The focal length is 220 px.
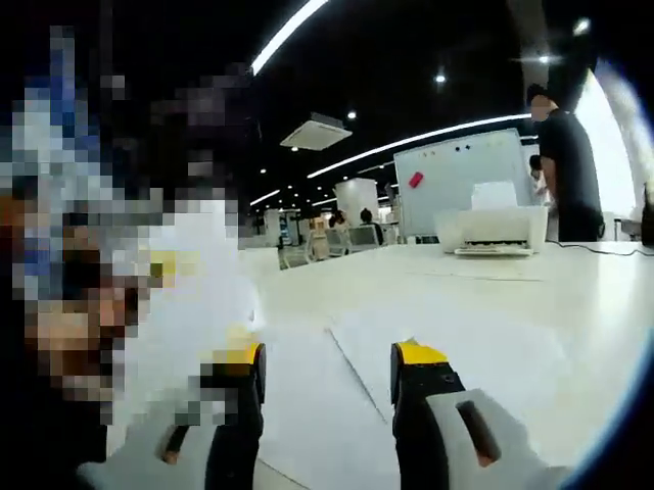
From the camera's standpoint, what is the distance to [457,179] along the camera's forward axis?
103.7 centimetres

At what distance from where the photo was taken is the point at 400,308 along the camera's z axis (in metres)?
0.292

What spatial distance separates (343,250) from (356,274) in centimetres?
295.2

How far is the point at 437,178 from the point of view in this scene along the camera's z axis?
112.7cm

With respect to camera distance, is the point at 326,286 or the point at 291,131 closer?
the point at 326,286

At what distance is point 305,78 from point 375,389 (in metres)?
2.973

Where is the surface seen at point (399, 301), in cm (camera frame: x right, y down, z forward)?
(11.3, 8.6, 32.2)

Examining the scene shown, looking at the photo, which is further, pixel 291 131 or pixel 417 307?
pixel 291 131

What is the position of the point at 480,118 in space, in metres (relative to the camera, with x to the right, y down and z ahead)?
(2.702, -2.286, 2.551)

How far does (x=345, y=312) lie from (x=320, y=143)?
3728 millimetres

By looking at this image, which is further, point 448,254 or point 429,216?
point 429,216

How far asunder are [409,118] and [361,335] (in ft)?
13.171

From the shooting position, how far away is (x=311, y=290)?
45.4 cm

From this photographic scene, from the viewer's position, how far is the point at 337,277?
0.556 m

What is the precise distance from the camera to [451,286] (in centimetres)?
34.5

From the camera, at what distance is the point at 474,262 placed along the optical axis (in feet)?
1.587

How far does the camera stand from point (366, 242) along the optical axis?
9.774 ft

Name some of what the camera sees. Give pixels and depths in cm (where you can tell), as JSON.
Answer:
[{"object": "white printer", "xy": [491, 230], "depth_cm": 55.7}, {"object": "white table", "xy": [593, 296]}, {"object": "whiteboard", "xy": [461, 173], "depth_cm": 100.9}]
